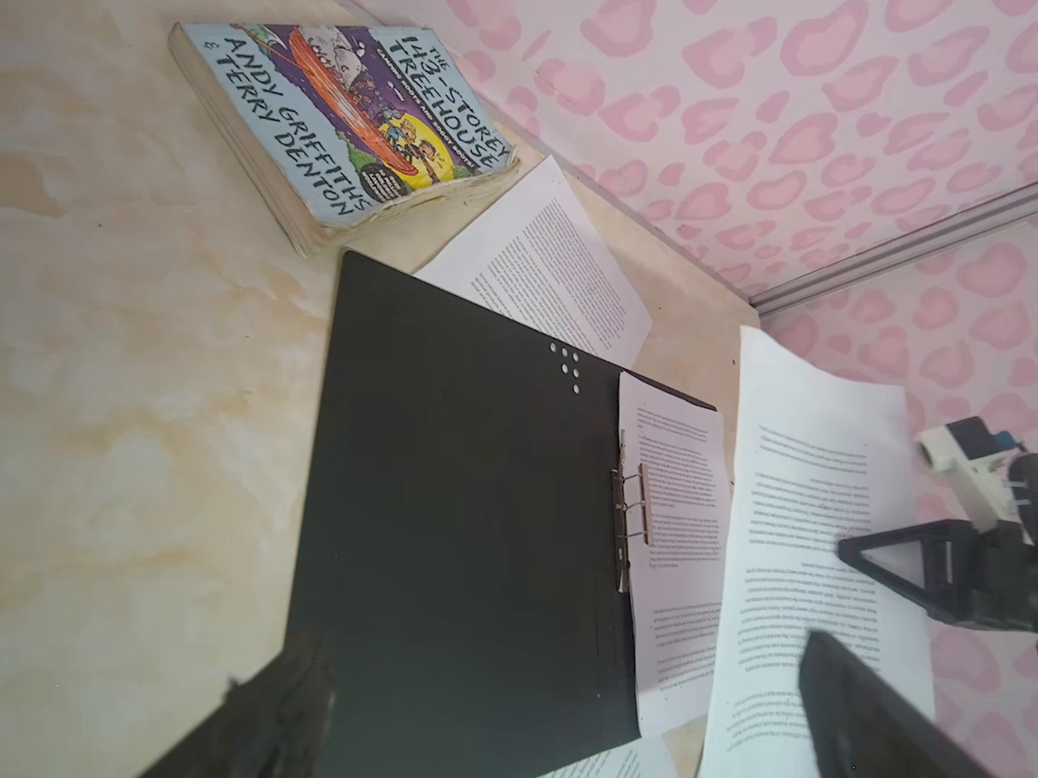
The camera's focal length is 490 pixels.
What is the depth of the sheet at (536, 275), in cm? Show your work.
Real size ≈ 18.7 cm
Edges: (483, 214), (613, 363)
Size in pixels = √((613 - 483)² + (363 - 214)²) = 198 px
Depth = focal length · real size / size in pixels = 490 · 18.7 / 198 = 46.3 cm
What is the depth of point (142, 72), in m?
0.261
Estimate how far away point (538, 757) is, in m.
0.327
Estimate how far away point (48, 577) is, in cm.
19.4
